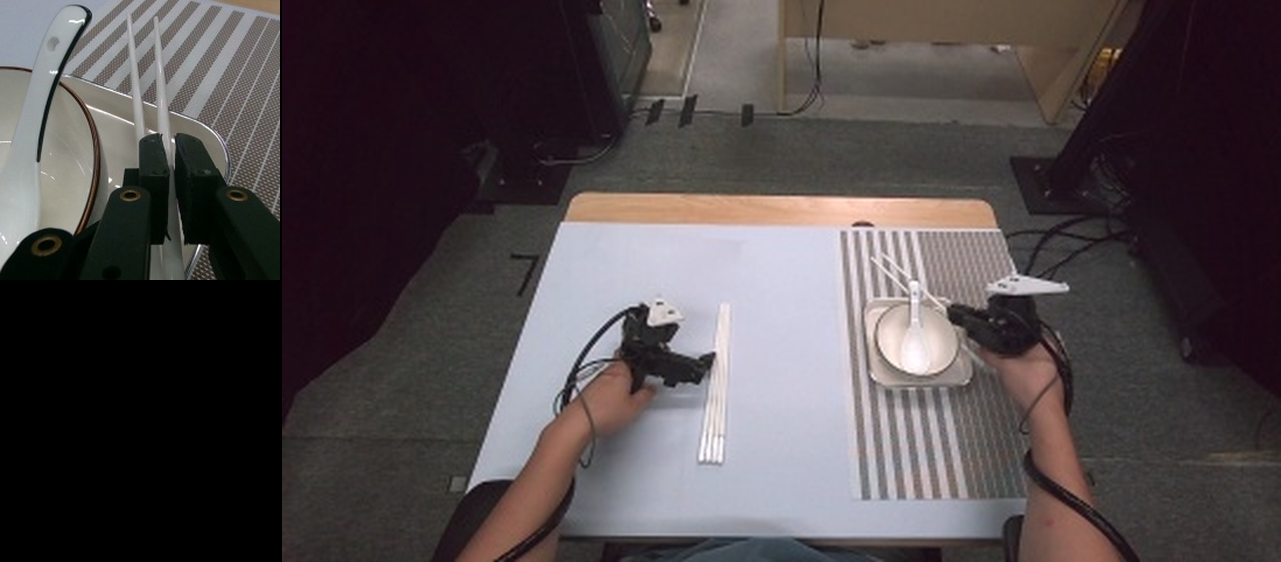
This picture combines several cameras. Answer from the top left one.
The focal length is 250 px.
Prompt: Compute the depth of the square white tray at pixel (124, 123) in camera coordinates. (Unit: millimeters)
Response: Approximately 178mm.

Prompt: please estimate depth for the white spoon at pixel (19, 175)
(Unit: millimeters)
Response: Approximately 118mm.

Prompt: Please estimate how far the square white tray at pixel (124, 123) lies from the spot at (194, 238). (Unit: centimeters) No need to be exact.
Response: Approximately 11cm.

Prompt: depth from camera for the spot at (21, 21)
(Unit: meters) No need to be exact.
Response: Approximately 0.27m.

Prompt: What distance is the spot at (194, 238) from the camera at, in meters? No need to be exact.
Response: Approximately 0.08m.

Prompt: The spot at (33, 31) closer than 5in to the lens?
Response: No.

